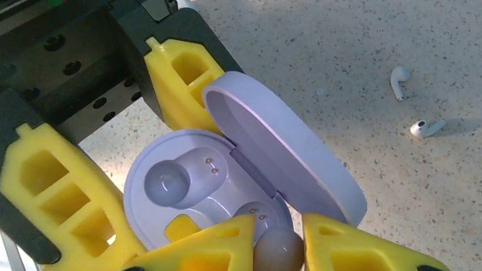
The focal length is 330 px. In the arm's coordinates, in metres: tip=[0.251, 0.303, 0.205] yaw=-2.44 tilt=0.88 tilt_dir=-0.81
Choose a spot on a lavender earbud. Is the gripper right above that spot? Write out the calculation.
Lavender earbud: pixel (276, 265)
Spot straight below the gripper: (278, 231)
Gap right in the picture ≈ -0.001 m
Gap up in the picture ≈ -0.009 m
Picture right, in the arm's axes = (cos(yaw), sin(yaw)) = (cos(-2.44), sin(-2.44)) = (-0.764, -0.645)
Picture up, in the arm's axes = (-sin(yaw), cos(yaw)) = (0.645, -0.764)
Move = gap right × picture right + gap up × picture up = -0.001 × (-0.764, -0.645) + (-0.009) × (0.645, -0.764) = (-0.005, 0.008) m
Goal = tip + move = (0.251, 0.303) + (-0.005, 0.008) = (0.246, 0.311) m
Length of the move = √((-0.005)² + 0.008²) = 0.009 m
Lined up (within 0.02 m)? 0.009 < 0.02, so yes
